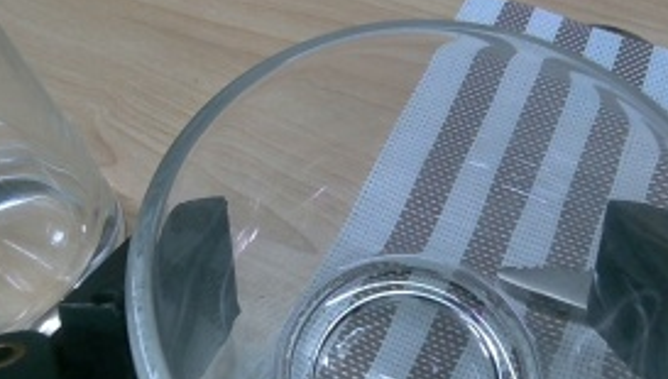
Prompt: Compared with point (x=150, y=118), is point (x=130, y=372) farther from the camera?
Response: No

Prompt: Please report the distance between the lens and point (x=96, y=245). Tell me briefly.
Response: Estimated at 15.0 cm.

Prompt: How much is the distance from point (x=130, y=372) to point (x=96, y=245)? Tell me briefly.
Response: About 9.0 cm, straight-line.

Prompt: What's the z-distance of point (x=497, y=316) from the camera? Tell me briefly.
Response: Its depth is about 13.1 cm.

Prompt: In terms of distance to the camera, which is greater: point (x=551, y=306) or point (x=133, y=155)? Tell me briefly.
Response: My answer is point (x=133, y=155).

